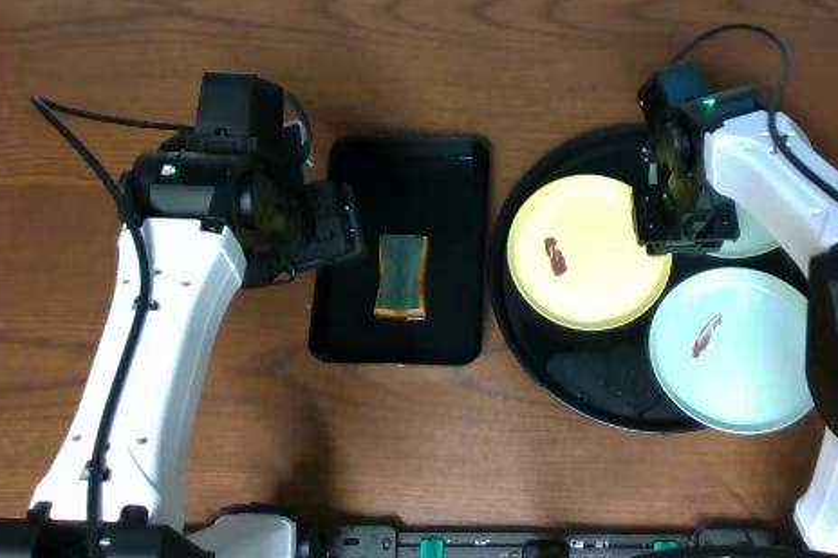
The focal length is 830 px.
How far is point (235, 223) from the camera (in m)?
0.52
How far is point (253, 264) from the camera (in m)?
0.70
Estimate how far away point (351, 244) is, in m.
0.71
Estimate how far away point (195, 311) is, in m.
0.48
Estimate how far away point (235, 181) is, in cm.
51.5
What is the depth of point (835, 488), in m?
0.61
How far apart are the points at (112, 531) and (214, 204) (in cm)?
19.5
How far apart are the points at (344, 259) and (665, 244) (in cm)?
32.3
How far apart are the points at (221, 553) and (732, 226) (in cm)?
55.1
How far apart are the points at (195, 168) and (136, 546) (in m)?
0.23
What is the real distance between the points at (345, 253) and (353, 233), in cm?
2.3
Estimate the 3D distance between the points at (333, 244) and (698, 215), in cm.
34.2
